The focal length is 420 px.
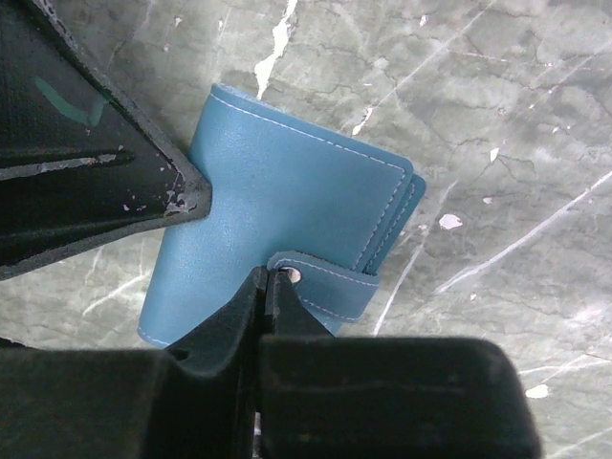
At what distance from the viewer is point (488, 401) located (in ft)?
0.105

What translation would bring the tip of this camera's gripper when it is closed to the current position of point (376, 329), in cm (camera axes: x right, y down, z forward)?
(4.4, 2.6, 3.6)

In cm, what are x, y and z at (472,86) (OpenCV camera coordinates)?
(5.5, -4.7, 13.9)

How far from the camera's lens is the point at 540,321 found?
0.603ft

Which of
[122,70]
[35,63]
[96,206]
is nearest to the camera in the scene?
[35,63]

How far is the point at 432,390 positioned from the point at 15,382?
0.033 meters

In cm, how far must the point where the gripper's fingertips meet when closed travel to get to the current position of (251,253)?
1.2

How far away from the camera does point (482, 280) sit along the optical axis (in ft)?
0.570

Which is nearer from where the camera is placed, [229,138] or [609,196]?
[229,138]

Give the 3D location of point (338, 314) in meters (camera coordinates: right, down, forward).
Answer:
(0.012, 0.032, 0.160)

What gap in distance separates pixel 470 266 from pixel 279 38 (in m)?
0.114

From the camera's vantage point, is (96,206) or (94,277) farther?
(94,277)

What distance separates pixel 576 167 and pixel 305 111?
99 mm

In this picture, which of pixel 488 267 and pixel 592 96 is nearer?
pixel 592 96

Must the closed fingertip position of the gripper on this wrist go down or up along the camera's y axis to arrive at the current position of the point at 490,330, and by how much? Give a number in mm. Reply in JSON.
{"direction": "down", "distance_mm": 26}

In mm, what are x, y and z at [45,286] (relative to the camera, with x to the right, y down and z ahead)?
(-113, 25, 174)

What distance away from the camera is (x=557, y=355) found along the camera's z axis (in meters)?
0.193

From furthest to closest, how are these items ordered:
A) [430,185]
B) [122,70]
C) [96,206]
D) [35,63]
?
[430,185], [122,70], [96,206], [35,63]

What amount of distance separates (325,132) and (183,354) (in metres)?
0.089

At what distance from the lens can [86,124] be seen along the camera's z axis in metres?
0.100

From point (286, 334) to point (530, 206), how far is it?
117mm

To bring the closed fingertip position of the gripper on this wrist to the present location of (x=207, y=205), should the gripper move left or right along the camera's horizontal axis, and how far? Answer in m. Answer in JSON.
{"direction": "left", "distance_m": 0.021}

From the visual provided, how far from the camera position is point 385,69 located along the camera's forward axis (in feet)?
0.445

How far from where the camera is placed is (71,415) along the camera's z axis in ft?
0.099

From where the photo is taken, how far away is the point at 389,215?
0.147 metres

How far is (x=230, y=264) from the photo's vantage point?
0.506 feet

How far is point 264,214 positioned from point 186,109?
4.5 centimetres
